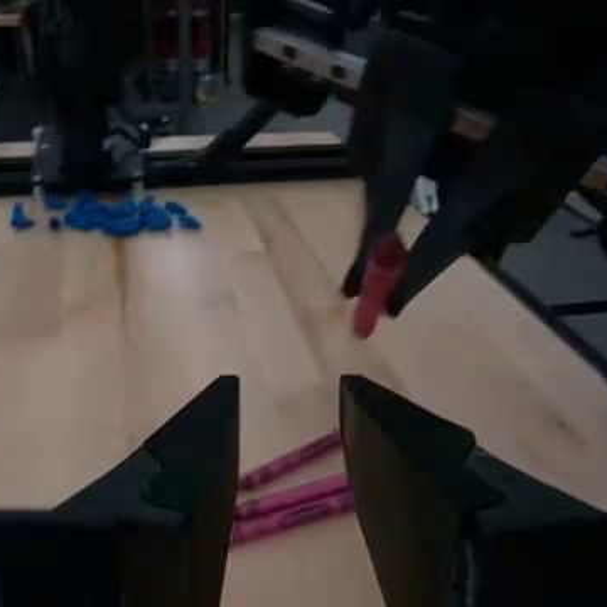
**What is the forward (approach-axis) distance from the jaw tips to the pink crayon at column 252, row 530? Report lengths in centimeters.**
12.7

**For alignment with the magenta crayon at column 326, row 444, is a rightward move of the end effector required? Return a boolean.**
True

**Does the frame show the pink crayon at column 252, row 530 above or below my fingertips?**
Below

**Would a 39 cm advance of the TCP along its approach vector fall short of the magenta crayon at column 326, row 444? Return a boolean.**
False

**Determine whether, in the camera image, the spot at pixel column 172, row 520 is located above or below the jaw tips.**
Below

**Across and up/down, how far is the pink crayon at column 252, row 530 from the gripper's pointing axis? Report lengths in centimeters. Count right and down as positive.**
[-0.9, 14.7]

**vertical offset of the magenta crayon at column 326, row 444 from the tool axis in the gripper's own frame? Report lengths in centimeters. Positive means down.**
13.2

